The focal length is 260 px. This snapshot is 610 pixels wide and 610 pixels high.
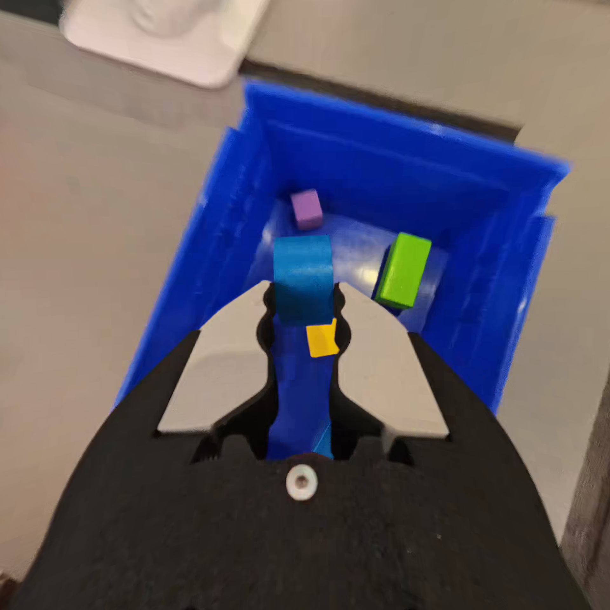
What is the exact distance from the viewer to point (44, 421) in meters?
0.27

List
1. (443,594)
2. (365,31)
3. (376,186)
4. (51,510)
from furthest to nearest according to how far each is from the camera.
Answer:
(365,31)
(51,510)
(376,186)
(443,594)

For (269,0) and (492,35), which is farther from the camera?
(269,0)

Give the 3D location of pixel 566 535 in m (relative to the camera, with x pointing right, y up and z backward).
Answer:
(0.225, -0.199, -0.221)

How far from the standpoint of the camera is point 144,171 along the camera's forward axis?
28.7 centimetres

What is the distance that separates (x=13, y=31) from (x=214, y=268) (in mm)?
445

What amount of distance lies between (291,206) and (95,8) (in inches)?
13.92

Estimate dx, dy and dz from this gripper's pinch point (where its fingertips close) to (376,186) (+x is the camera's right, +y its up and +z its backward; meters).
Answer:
(0.063, 0.093, -0.079)

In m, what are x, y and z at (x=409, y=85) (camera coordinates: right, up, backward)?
(0.112, 0.235, -0.275)

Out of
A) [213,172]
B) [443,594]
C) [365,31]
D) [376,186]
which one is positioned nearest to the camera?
[443,594]

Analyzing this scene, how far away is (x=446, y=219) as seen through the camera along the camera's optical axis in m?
0.23

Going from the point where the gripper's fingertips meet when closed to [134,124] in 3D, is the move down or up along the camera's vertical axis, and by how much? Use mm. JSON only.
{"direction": "up", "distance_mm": 198}

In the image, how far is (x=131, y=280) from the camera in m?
0.28

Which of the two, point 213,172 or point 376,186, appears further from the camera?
point 376,186

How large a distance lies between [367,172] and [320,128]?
5.2 cm

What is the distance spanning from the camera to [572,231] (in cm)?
24.4

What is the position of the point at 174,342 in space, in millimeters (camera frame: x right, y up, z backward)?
(-94, -27, -184)

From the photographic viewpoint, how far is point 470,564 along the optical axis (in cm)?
4.0

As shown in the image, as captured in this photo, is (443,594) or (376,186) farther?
(376,186)

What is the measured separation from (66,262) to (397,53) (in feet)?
1.41

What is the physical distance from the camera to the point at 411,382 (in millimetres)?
75

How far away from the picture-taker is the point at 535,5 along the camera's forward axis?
27.3 centimetres

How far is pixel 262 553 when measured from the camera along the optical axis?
0.04m

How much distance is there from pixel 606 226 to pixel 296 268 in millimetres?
317

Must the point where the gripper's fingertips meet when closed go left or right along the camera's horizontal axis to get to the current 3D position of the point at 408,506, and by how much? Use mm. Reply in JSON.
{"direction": "right", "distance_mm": 19}

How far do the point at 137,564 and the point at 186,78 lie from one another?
40.4cm

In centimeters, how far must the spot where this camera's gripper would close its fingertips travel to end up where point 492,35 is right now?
36.6
